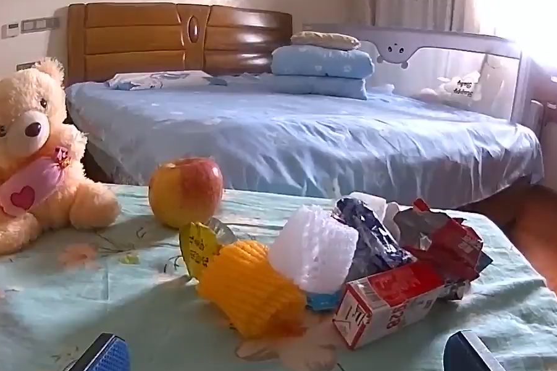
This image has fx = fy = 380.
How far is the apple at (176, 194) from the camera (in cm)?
46.0
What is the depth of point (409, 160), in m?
0.859
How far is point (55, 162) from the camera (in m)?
0.365
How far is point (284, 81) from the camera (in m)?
1.861
